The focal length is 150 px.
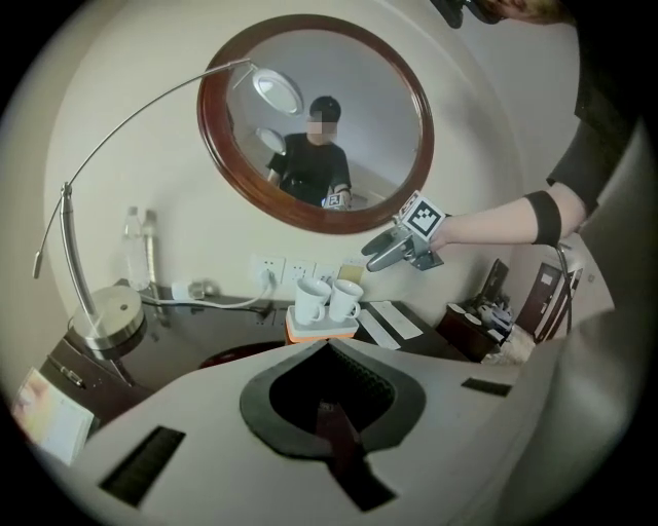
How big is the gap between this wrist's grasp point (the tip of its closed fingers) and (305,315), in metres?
0.25

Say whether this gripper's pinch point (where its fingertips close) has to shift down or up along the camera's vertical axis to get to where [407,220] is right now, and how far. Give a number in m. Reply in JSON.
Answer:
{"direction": "up", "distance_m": 0.132}

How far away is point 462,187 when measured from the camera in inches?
25.34

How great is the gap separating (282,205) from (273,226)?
0.07m

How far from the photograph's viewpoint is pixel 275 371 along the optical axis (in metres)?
0.07

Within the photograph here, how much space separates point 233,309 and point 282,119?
521 mm

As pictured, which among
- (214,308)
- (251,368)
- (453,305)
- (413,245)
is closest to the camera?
(251,368)

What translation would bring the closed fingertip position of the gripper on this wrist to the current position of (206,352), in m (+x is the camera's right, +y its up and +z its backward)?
(-0.242, -0.128, -0.126)

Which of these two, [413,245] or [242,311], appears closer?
[413,245]

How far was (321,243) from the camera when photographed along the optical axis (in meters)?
0.48

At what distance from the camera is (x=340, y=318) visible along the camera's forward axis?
0.40 meters

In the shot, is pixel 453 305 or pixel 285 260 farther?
pixel 453 305

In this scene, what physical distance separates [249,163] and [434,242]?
1.510ft

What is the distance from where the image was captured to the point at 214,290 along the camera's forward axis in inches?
16.10

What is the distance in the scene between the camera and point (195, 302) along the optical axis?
13.06 inches

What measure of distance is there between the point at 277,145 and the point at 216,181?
0.584 feet

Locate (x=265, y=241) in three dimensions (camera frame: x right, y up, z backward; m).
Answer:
(-0.165, 0.053, -0.418)

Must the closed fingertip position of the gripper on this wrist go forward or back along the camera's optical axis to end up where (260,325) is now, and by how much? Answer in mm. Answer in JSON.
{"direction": "forward", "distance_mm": 253}

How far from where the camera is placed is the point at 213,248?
37.2 centimetres

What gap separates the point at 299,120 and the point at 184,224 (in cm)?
41.0

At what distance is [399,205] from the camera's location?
510 millimetres

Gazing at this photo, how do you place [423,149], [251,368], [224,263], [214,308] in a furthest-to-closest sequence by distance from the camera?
[423,149]
[224,263]
[214,308]
[251,368]

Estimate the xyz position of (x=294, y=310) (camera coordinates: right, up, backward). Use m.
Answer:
(-0.079, -0.130, -0.392)

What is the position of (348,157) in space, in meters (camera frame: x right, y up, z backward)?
(0.068, 0.302, -0.403)

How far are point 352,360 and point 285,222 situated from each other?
0.38 metres

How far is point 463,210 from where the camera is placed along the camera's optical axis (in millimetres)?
705

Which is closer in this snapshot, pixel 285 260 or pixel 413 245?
pixel 413 245
